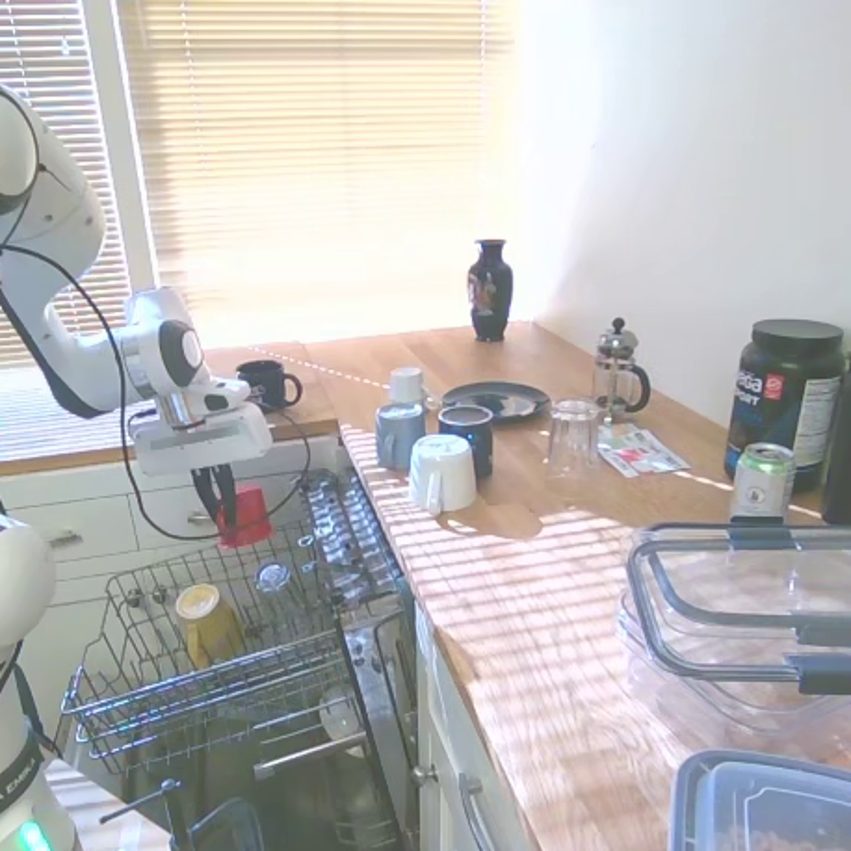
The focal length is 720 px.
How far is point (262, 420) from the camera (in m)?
1.008
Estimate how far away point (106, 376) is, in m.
0.864
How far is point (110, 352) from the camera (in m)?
0.862
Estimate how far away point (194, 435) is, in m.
1.018
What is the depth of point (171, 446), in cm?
102.9
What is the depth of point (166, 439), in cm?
102.9
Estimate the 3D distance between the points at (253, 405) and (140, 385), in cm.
17.4
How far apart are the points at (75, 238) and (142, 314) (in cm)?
21.8
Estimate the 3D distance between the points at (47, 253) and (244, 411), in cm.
35.7
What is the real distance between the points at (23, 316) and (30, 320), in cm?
0.9
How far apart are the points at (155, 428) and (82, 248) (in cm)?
37.1
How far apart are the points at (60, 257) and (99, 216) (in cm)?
5.7
